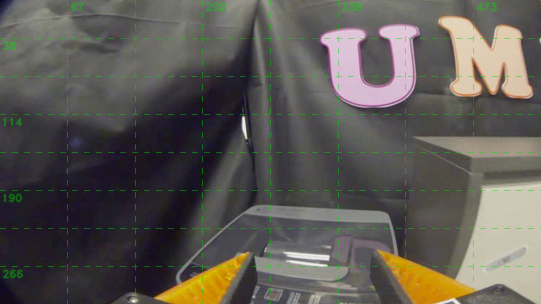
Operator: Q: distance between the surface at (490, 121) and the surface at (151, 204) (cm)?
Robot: 94.1 cm
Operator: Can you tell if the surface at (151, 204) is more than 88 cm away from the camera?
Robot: No
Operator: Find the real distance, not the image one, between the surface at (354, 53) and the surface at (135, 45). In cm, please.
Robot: 59.3 cm
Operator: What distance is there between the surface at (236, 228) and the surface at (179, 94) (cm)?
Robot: 37.4 cm
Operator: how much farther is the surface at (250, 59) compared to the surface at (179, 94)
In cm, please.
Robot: 19.5 cm
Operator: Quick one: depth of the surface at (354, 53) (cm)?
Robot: 63.0 cm
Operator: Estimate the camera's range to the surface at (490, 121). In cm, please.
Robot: 47.0 cm
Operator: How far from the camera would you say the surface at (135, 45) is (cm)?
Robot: 41.3 cm
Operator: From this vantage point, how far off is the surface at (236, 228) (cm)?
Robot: 51.7 cm
